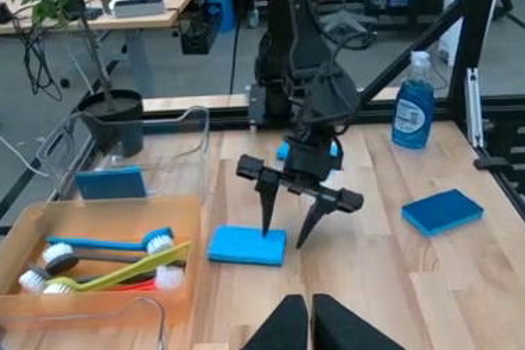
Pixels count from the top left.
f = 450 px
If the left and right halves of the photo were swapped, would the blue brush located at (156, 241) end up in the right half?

yes

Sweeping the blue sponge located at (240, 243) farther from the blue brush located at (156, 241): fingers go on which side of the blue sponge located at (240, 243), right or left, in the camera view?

left

